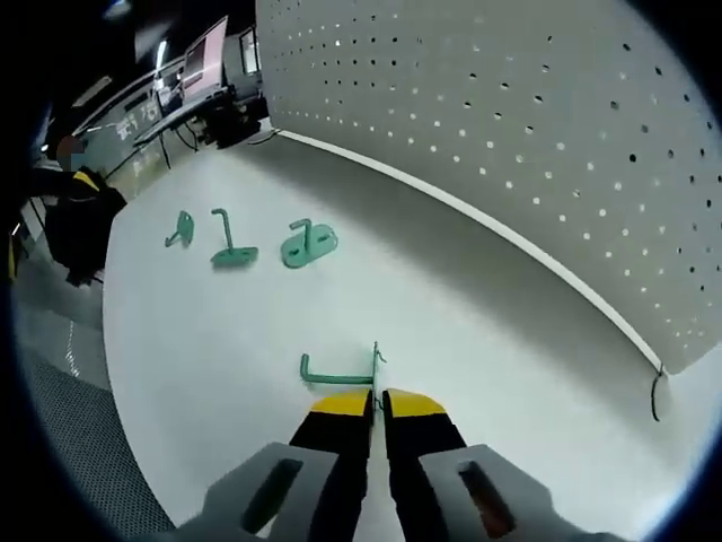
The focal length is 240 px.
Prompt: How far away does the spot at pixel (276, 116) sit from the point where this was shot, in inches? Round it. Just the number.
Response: 13

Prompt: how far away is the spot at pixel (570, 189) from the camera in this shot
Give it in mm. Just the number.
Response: 123

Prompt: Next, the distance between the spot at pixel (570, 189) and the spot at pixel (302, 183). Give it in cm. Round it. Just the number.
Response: 26

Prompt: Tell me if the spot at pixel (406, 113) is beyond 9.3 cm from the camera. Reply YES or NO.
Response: YES

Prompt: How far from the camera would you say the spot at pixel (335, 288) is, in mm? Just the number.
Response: 162

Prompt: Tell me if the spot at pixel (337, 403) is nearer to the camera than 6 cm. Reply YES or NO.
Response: NO

